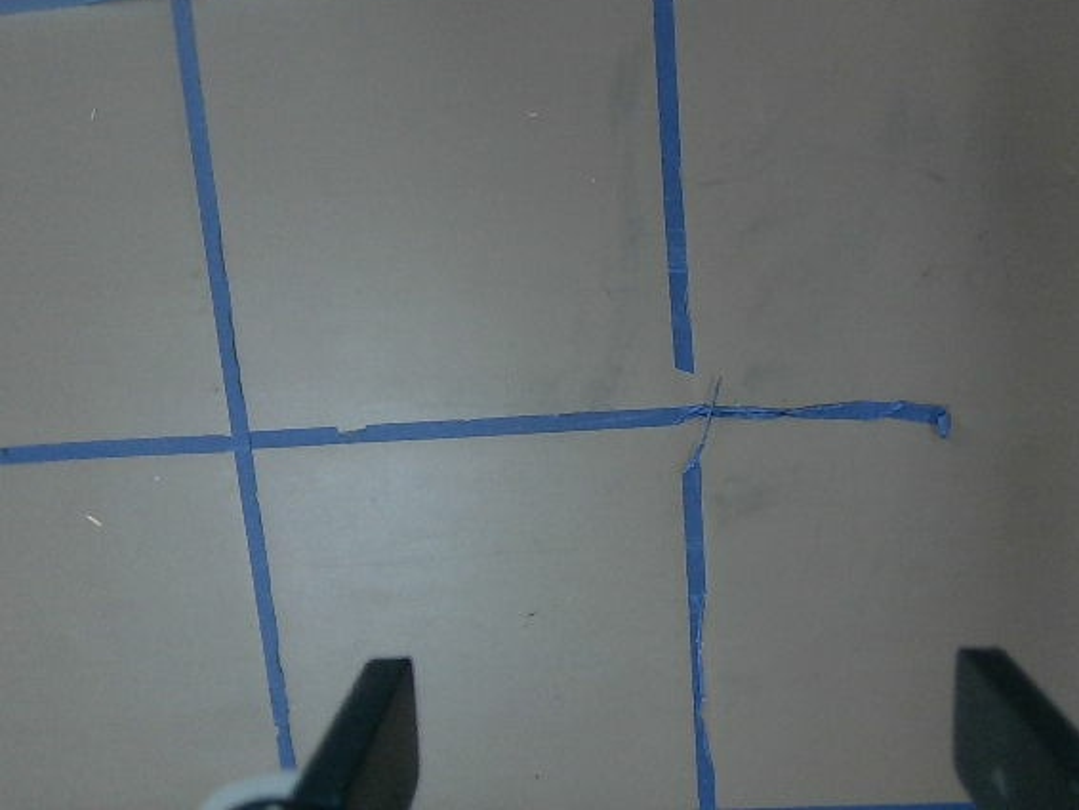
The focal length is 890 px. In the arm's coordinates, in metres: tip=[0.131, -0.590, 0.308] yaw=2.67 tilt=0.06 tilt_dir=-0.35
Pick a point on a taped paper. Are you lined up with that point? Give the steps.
Taped paper: pixel (689, 410)
Spot straight below the gripper: (673, 399)
Offset right in the picture ≈ 0.007 m
Offset up in the picture ≈ -0.005 m
Picture right, in the arm's axes = (cos(yaw), sin(yaw)) = (cos(2.67), sin(2.67)) = (-0.891, 0.454)
Picture up, in the arm's axes = (-sin(yaw), cos(yaw)) = (-0.454, -0.891)
Move = offset right * picture right + offset up * picture up = 0.007 * (-0.891, 0.454) + (-0.005) * (-0.454, -0.891) = (-0.004, 0.008) m
Goal = tip + move = (0.131, -0.590) + (-0.004, 0.008) = (0.127, -0.582) m
Distance to move = sqrt((-0.004)^2 + 0.008^2) = 0.009 m
Lined up (within 0.02 m)? 0.009 < 0.02, so yes
